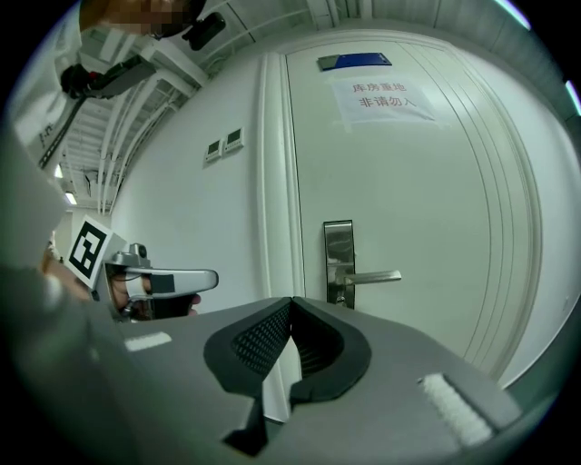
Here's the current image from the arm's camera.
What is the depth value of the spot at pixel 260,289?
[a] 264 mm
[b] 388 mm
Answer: b
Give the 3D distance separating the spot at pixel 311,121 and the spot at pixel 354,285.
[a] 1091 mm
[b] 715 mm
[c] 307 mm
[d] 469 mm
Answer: d
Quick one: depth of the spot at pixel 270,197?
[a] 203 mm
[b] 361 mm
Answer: b
